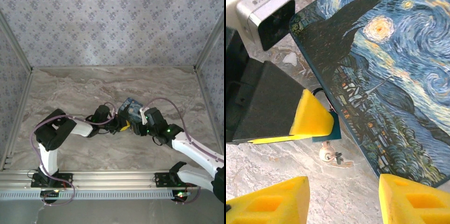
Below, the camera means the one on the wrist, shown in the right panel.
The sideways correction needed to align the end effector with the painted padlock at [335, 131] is 0.7 centimetres left.
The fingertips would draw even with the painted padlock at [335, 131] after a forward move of 6.8 centimetres.
